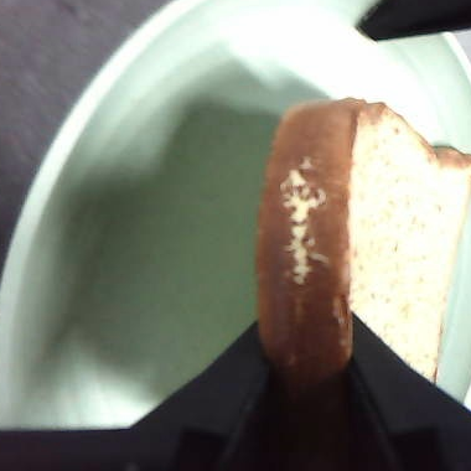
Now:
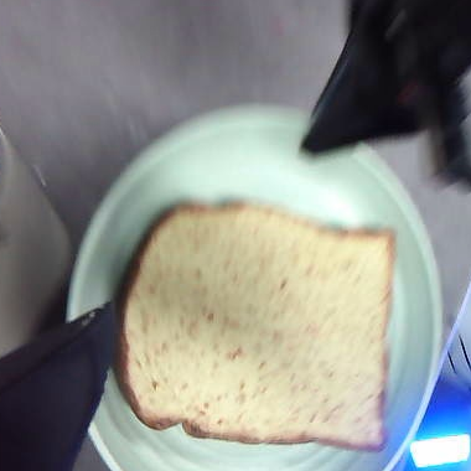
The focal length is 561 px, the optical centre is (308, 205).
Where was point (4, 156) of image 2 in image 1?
out of view
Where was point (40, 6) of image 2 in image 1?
out of view
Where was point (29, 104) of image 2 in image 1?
out of view
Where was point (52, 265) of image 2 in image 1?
out of view
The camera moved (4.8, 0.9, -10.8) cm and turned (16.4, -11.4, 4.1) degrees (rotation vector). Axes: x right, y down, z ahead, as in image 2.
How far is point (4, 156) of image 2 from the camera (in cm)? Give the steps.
Match in image 1: out of view, so can't triangulate
Estimated depth ≈ 25.2 cm
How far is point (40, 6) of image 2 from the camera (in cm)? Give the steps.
Match in image 1: out of view, so can't triangulate
Estimated depth ≈ 46.5 cm
